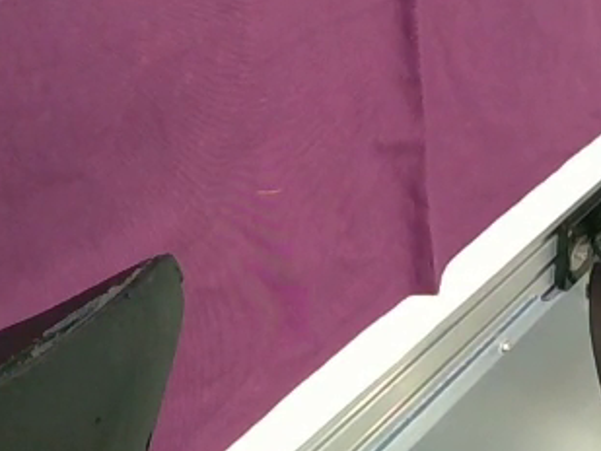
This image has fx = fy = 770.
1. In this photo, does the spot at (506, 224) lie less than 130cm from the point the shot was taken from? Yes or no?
yes
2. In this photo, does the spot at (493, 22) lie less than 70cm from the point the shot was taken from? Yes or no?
yes
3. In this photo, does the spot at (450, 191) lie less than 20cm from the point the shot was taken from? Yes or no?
no
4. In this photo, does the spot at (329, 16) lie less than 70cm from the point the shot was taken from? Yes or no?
yes
